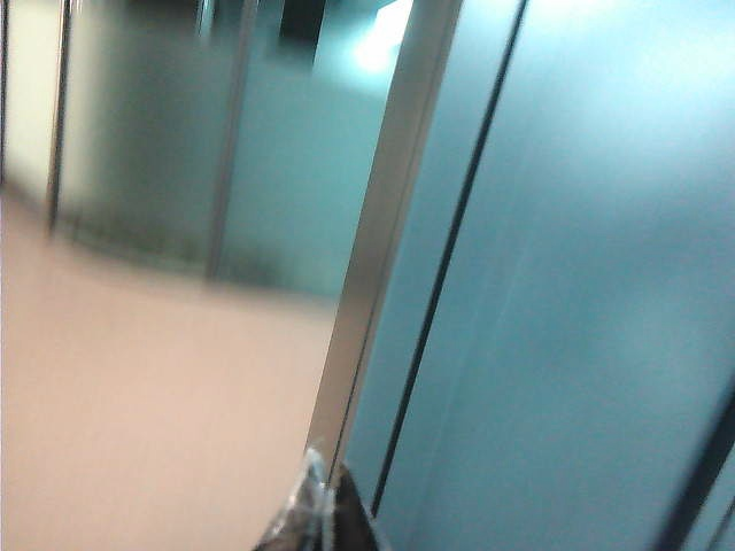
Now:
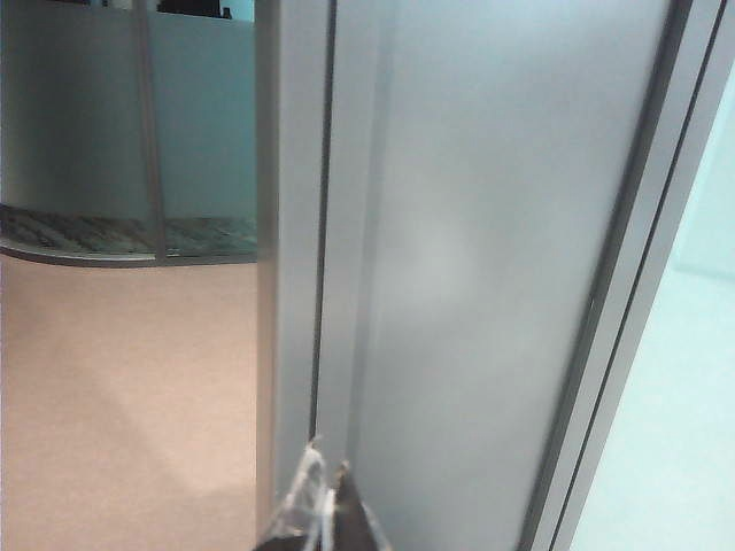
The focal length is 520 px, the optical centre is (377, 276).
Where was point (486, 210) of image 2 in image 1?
[659, 196]
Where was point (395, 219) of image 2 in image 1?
[554, 177]
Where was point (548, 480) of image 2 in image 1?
out of view
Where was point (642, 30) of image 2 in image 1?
out of view
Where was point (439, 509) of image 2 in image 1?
out of view
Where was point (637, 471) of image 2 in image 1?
out of view
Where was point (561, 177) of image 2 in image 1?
out of view
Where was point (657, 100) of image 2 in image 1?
out of view
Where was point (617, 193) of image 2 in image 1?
out of view
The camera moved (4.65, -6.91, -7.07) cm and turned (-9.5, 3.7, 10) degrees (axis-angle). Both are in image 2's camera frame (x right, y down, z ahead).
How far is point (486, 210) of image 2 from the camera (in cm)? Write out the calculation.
In image 1: (659, 196)
Lens distortion: small
With the camera's turn undone = (659, 196) rotated by (9.5, -3.7, -10) degrees = (603, 62)
Disparity in y = 62 - 210 = -148 px
Pixels from centre = 62 - 276 = -214 px
Depth = (focal length * move down - pixels from centre * move ahead) / disparity = (520 * (-6.91) - (-214) * (-7.07)) / (-148) = (-3593.2 - 1512.98) / (-148) = -5106.18 / (-148) = 34.5 cm
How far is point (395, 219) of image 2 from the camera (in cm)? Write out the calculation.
In image 1: (554, 177)
Lens distortion: small
With the camera's turn undone = (554, 177) rotated by (9.5, -3.7, -10) degrees = (497, 59)
Disparity in y = 59 - 219 = -160 px
Pixels from centre = 59 - 276 = -217 px
Depth = (focal length * move down - pixels from centre * move ahead) / disparity = (520 * (-6.91) - (-217) * (-7.07)) / (-160) = (-3593.2 - 1534.19) / (-160) = -5127.39 / (-160) = 32.0 cm
